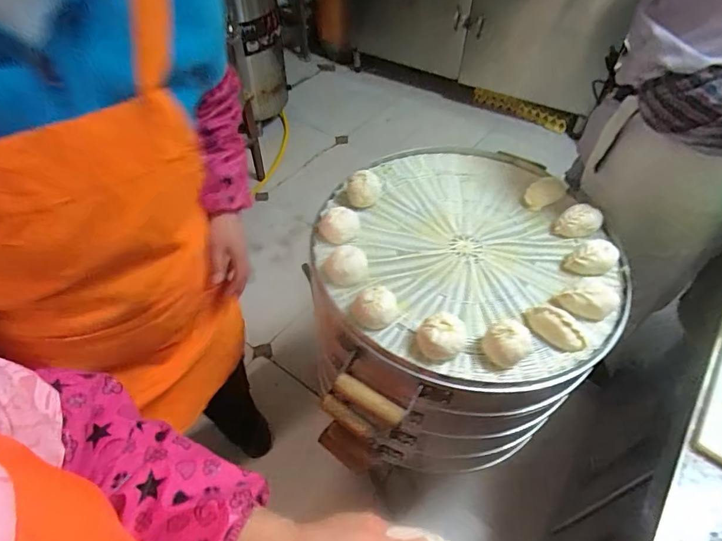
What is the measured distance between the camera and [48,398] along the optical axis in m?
0.32

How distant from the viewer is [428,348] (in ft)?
2.16

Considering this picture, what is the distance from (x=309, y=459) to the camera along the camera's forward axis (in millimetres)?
1426

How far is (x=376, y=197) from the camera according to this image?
2.825 feet

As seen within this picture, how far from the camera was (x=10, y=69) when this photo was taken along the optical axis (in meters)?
0.35

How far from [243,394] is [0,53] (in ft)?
3.62

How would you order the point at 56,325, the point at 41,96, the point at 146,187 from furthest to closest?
the point at 56,325 → the point at 146,187 → the point at 41,96

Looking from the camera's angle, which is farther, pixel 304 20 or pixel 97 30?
pixel 304 20

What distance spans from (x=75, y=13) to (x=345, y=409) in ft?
1.99

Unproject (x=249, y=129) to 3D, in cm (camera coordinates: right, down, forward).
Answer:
(-45.6, -57.8, 185.7)

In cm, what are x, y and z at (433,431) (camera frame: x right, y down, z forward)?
(12.5, 27.5, 77.4)

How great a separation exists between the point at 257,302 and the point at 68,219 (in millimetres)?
1346

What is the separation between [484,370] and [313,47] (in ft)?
7.61

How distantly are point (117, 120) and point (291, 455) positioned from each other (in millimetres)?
1249

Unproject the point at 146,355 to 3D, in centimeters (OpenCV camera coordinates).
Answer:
(-32.9, 13.0, 69.3)

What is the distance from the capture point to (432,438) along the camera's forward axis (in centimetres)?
80.1

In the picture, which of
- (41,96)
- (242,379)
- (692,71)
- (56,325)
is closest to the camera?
(41,96)

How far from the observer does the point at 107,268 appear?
50.7 cm

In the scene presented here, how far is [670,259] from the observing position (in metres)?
0.92

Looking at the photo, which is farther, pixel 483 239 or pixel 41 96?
pixel 483 239

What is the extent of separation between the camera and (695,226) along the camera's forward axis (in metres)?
0.85

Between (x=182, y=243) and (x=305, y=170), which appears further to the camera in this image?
(x=305, y=170)

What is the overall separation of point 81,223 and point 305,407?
3.825ft
